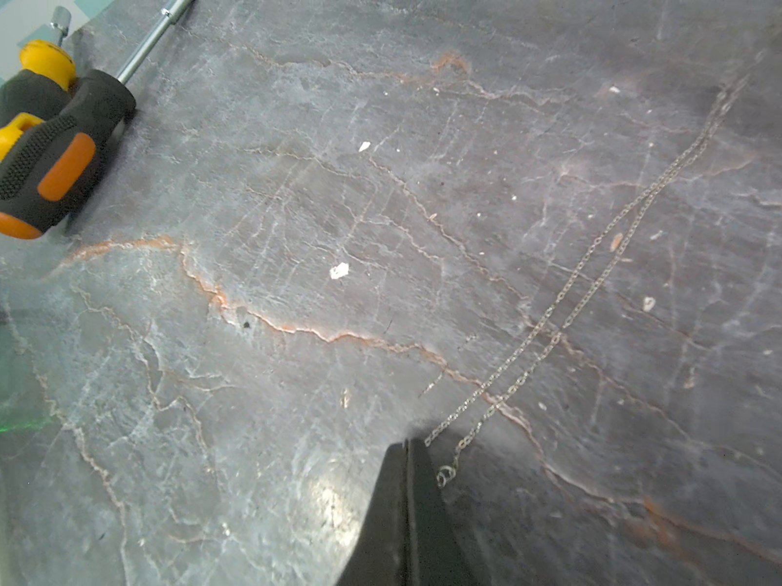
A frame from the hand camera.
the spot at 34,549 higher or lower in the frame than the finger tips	lower
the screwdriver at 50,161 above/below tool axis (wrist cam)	65 millimeters up
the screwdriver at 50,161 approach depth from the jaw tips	111 millimeters
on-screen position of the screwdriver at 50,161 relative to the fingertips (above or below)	above
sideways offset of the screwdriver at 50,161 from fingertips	183 millimeters left
